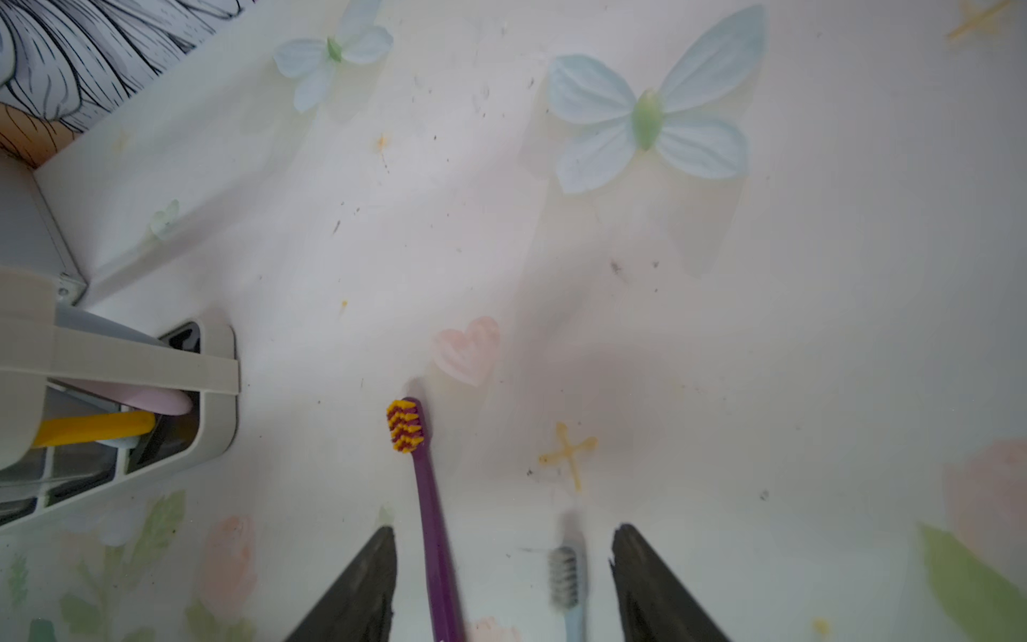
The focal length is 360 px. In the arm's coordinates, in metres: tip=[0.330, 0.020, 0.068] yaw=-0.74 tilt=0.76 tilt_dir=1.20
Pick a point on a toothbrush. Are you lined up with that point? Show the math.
Toothbrush: at (408, 422)
Going straight down, the gripper lands at: (555, 497)
Error right in the picture ≈ -0.066 m
Error up in the picture ≈ 0.029 m
Picture right, in the arm's axes = (cos(yaw), sin(yaw)) = (cos(-0.74), sin(-0.74)) = (0.738, -0.674)
Picture up, in the arm's axes = (-sin(yaw), cos(yaw)) = (0.674, 0.738)
Move = error right × picture right + error up × picture up = -0.066 × (0.738, -0.674) + 0.029 × (0.674, 0.738) = (-0.029, 0.066) m
Goal = tip + move = (0.330, 0.020) + (-0.029, 0.066) = (0.301, 0.086) m
Length of the move = √((-0.029)² + 0.066²) = 0.072 m
Lined up (within 0.02 m)? 0.072 ≥ 0.02, so no
